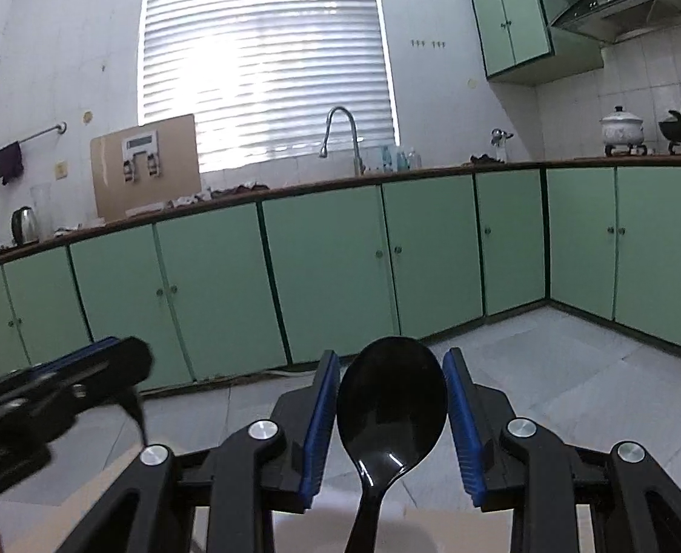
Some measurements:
<question>From this vantage point, how far off is the point at x=499, y=330, in meters? Answer in a sentence.</question>
<answer>The camera is 1.67 m from the point at x=499, y=330.</answer>
<question>What's the camera's distance to the point at x=543, y=87, in meters? Tell me briefly.</question>
<answer>Depth: 2.06 m.</answer>
<question>Can you measure the point at x=545, y=131 to the point at x=616, y=192, in meters? Answer in a sentence.</question>
<answer>That's roughly 1.21 m.</answer>
<question>Would you say the point at x=110, y=93 lies more than 4 m from where the camera is? Reply YES or NO.</question>
<answer>NO</answer>
<question>Which is nearer to us in this shot, the point at x=616, y=192 or the point at x=560, y=337? Tell me briefly.</question>
<answer>The point at x=616, y=192, by the look of it.</answer>
<question>Estimate how far from the lens the point at x=545, y=131 is. Measure in meters. Tell me briefly.</question>
<answer>Maybe 2.17 m.</answer>
<question>Could you tell me how far apart the point at x=499, y=330 and the point at x=110, y=93 really are, in meters? Tell me briefly.</question>
<answer>~2.43 m</answer>
<question>Find the depth of the point at x=566, y=55. Measure in meters. Tell me briefly.</question>
<answer>Depth: 1.45 m.</answer>
